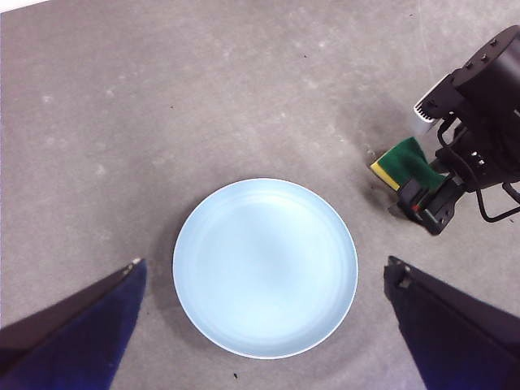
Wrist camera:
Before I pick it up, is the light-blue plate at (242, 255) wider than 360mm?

no

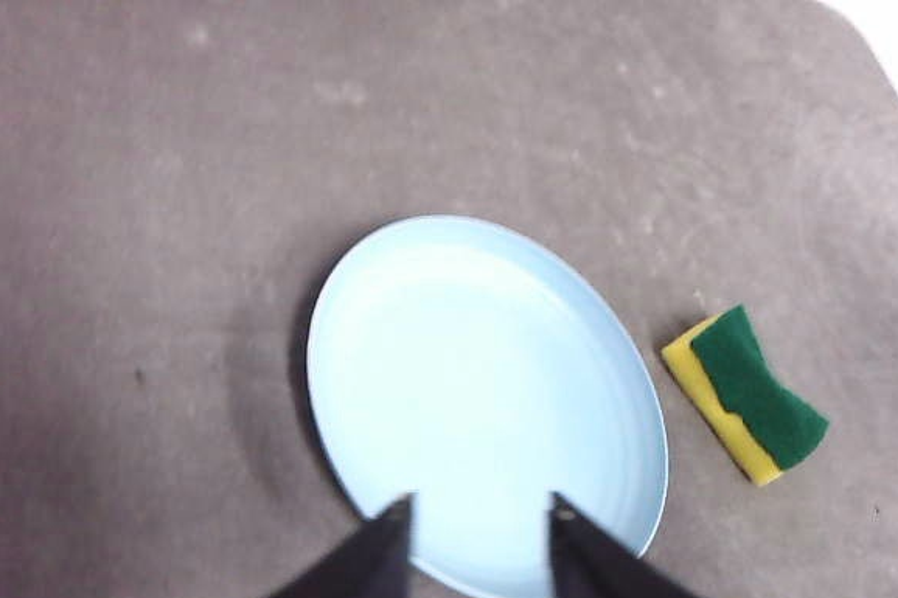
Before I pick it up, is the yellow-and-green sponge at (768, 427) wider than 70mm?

no

